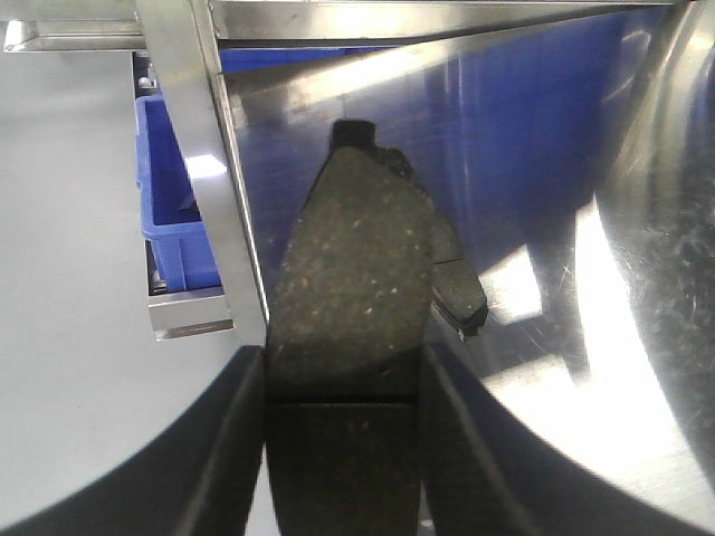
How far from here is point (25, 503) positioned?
3.431 ft

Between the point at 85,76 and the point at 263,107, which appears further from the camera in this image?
the point at 85,76

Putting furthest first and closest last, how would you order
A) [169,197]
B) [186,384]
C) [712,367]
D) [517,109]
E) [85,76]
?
1. [85,76]
2. [186,384]
3. [169,197]
4. [517,109]
5. [712,367]

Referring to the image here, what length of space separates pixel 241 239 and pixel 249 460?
572mm

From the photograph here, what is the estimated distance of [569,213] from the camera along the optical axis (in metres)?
0.428

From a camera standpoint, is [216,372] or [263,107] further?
[216,372]

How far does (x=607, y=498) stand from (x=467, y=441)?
23 mm

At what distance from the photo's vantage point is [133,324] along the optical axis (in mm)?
1310

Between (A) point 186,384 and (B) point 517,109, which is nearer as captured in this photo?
(B) point 517,109

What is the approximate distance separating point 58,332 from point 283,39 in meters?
1.032

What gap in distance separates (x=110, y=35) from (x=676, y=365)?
580mm

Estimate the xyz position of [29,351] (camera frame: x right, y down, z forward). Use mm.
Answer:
(-715, 241, 1264)

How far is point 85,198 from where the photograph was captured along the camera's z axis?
1599 millimetres

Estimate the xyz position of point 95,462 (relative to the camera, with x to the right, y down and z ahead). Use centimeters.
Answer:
(-49.1, 43.0, 109.8)

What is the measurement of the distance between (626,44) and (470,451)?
64.5cm

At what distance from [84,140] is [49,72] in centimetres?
48.1

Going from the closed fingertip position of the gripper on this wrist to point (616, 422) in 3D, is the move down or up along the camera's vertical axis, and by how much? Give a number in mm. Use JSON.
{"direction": "down", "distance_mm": 76}

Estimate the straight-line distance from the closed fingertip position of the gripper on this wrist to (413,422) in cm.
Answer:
1.7

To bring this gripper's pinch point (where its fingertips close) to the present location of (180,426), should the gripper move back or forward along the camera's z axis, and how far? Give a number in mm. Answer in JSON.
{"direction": "back", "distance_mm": 36}

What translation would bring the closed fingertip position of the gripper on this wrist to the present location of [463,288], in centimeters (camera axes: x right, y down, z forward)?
(7.9, -0.1, 24.5)

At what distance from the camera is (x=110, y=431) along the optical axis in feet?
3.738

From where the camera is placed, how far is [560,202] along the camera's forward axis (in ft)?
1.431

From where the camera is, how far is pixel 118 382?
3.974 ft

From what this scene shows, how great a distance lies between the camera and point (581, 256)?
15.63 inches

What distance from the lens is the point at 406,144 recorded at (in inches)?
19.34

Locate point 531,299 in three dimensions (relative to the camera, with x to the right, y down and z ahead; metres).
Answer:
(0.126, 0.037, 0.372)

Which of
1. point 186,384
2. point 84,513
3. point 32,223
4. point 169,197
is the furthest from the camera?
point 32,223
